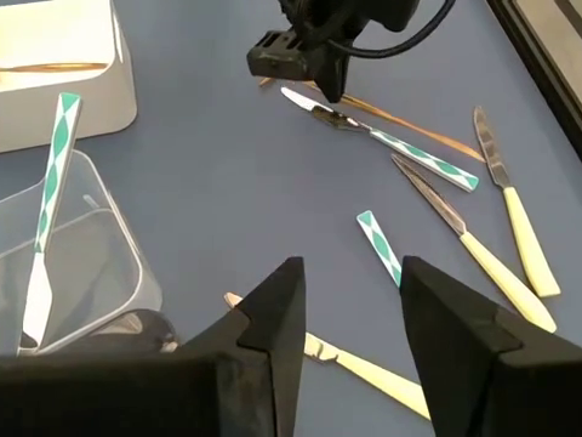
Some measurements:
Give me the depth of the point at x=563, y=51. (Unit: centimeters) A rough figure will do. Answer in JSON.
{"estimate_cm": 173}
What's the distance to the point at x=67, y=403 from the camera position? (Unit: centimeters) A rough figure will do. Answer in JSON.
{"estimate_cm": 4}
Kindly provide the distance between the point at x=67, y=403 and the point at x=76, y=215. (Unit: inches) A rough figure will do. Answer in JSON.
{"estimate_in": 15}
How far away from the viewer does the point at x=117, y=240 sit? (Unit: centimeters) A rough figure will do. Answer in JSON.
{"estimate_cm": 37}
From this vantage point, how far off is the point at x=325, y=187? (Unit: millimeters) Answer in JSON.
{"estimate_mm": 393}
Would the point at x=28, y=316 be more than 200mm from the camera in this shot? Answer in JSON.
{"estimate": true}
